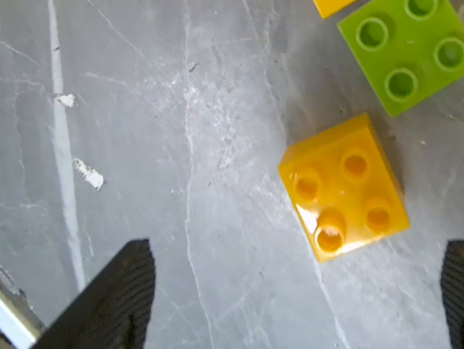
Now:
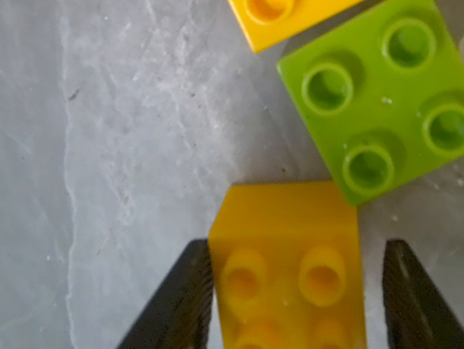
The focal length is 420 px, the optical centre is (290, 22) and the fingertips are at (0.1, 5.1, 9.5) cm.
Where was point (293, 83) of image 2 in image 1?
[349, 33]
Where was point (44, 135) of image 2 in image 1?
[171, 98]
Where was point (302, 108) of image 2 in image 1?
[355, 49]
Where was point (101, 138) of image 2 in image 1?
[211, 97]
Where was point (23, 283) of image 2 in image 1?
[153, 213]
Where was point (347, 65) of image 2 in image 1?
[383, 18]
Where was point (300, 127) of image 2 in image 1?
[352, 69]
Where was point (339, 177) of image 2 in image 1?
[382, 92]
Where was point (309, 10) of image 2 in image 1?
out of view
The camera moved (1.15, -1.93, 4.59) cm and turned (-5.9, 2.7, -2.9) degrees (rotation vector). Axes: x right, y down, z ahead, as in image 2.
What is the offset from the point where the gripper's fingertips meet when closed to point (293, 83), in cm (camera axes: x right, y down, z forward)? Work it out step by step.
Same point in image 1: (349, 33)
Lens distortion: small
With the camera's turn undone = (349, 33) rotated by (5.9, -2.7, 2.9) degrees = (330, -8)
Shift in y = -8 − 83 = -91 px
Pixels from centre = -8 − 22 = -30 px
Depth = (focal length × move down − pixels from centre × move ahead) / shift = (420 × (-1.93) − (-30) × 4.59) / (-91) = (-810.6 − (-137.7)) / (-91) = -672.9 / (-91) = 7.4 cm
Right of the camera = (x − centre x) × depth / focal length = (293 − 290) × 7.4 / 420 = 0.1 cm
Down from the camera = (y − centre y) × depth / focal length = (83 − 22) × 7.4 / 420 = 1.1 cm
Offset = (right, down, depth) − fingertips = (0.1, 1.1, 7.4) − (0.1, 5.1, 9.5) = (0.0, -4.0, -2.1) cm
Between the fingers? no
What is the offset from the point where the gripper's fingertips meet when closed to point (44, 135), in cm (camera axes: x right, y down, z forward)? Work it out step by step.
Same point in image 1: (171, 98)
Lens distortion: small
With the camera's turn undone = (171, 98) rotated by (5.9, -2.7, 2.9) degrees = (148, 48)
Shift in x = 148 − 44 = 104 px
Pixels from centre = 148 − 290 = -142 px
Depth = (focal length × move right − pixels from centre × move ahead) / shift = (420 × 1.15 − (-142) × 4.59) / 104 = (483 − (-651.78)) / 104 = 1134.78 / 104 = 10.9 cm
Right of the camera ≈ -6.4 cm
Down from the camera ≈ 2.8 cm
Offset = (right, down, depth) − fingertips = (-6.4, 2.8, 10.9) − (0.1, 5.1, 9.5) = (-6.5, -2.3, 1.4) cm
Between the fingers? no
